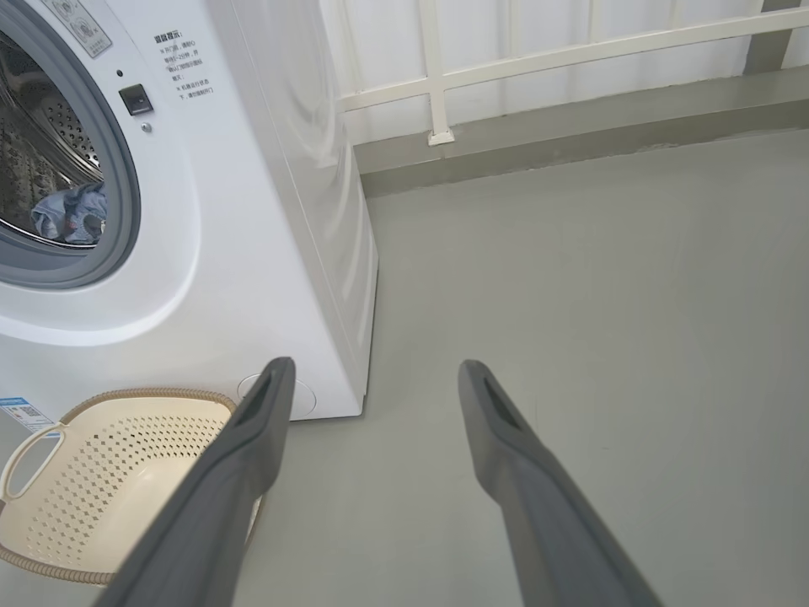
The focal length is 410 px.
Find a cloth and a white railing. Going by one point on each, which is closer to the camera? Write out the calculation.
Cloth: pixel (70, 213), depth ≈ 51.4 cm
White railing: pixel (441, 81), depth ≈ 102.6 cm
Compare the depths: 51.4 < 102.6
Closer to the camera: cloth
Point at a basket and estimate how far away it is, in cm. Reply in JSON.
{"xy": [66, 528], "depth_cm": 51.9}
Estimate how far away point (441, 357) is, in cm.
63.3
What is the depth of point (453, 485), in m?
0.47
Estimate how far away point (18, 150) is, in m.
0.60
